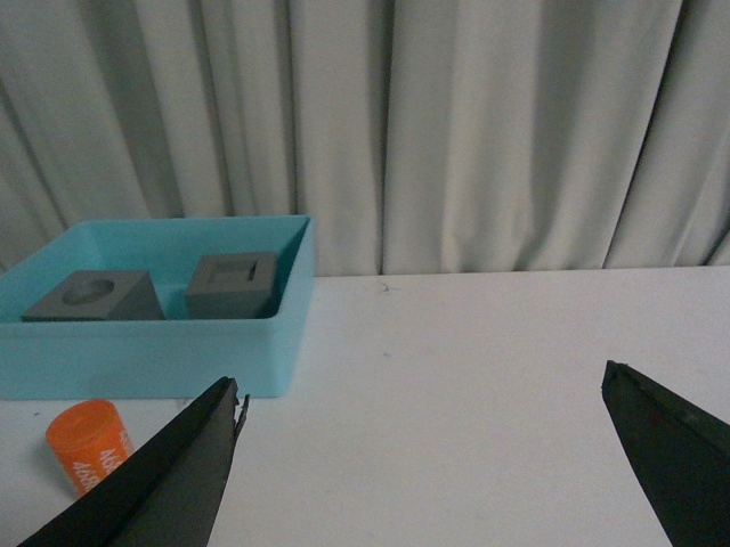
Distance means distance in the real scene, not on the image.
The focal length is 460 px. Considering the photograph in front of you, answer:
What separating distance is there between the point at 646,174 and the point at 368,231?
36.7cm

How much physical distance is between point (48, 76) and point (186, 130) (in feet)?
0.519

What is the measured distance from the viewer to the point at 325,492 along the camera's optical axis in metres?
0.371

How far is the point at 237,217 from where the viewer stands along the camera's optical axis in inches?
24.23

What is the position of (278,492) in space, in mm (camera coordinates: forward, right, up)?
(372, -72, -177)

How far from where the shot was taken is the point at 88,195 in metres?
0.597

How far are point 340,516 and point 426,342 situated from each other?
0.762 ft

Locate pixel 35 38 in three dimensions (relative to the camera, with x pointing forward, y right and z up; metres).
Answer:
(0.493, -0.361, 0.264)

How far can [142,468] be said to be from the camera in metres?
0.071

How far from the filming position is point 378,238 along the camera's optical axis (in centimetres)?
64.2

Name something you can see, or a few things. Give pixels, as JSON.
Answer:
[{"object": "box", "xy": [147, 343]}]

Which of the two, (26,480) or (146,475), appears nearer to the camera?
(146,475)

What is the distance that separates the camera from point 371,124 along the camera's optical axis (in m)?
0.554

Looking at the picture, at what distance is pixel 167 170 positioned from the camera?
599 mm

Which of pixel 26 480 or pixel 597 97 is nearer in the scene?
pixel 26 480

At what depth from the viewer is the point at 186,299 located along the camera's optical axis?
0.482 meters

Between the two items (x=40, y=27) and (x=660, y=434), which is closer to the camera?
(x=660, y=434)

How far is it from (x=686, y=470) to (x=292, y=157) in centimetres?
54.9
